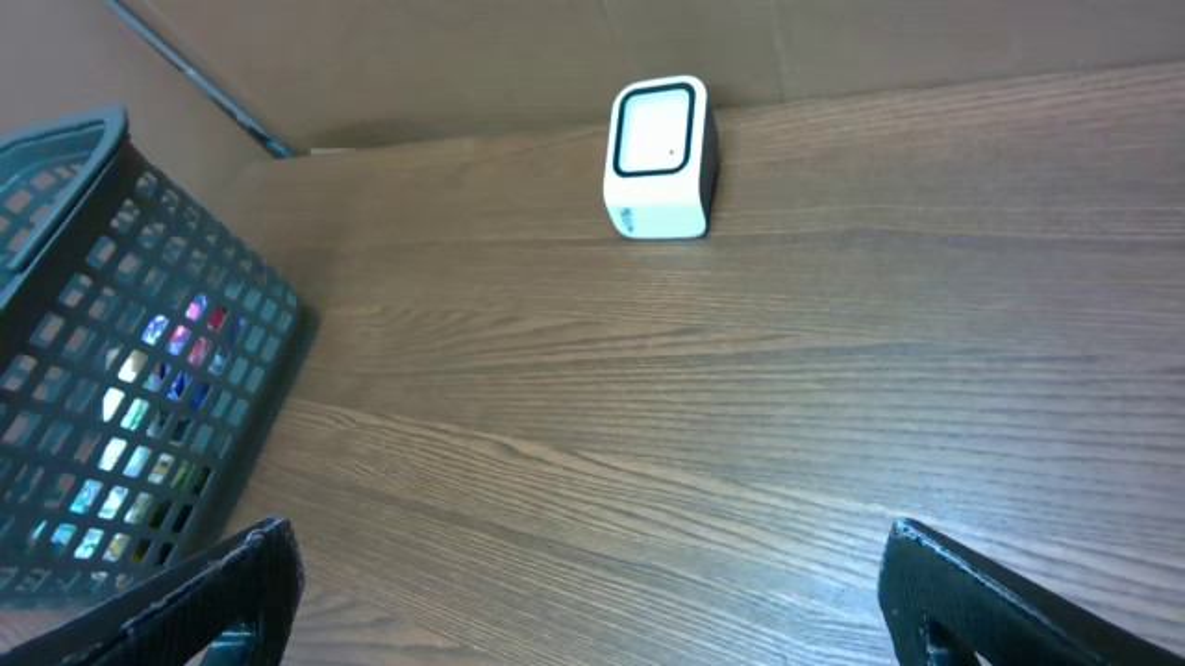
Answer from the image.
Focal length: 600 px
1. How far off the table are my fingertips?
13.4 in
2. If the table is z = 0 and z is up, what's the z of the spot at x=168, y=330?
6.2 in
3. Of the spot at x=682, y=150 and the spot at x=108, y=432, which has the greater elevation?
the spot at x=108, y=432
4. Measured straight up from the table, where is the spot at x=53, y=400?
8.1 in
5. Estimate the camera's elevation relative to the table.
17.0 in
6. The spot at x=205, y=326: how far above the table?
5.0 in
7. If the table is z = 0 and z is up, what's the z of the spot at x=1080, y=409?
0.0 in
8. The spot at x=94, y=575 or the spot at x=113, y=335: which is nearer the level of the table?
the spot at x=94, y=575
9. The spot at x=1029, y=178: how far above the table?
0.0 in
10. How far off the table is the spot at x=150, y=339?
6.6 in
